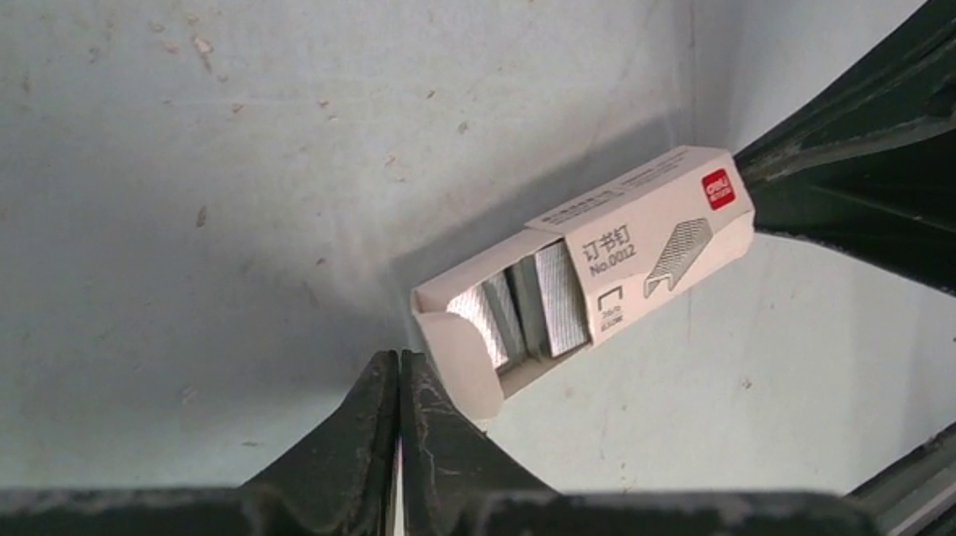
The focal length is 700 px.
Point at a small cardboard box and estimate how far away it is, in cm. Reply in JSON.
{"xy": [655, 227], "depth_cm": 16.0}
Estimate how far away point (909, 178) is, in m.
0.148
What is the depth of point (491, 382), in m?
0.150
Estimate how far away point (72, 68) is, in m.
0.112
